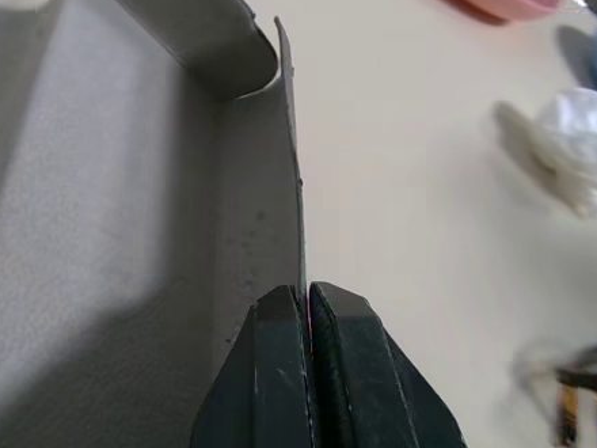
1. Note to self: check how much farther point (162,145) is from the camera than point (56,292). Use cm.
4.2
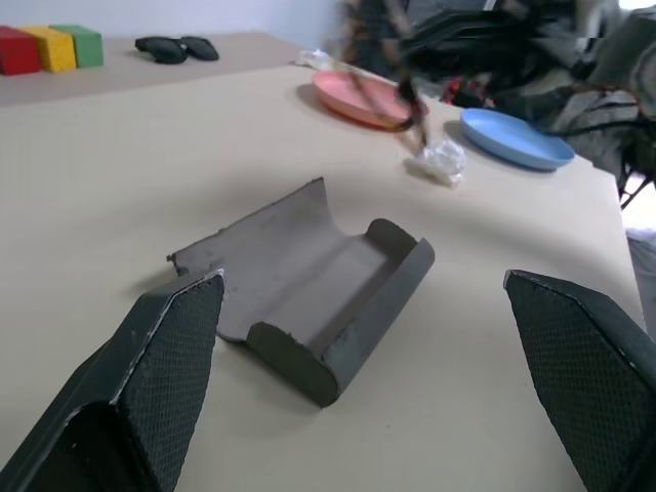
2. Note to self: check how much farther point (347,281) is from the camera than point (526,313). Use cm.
19.5
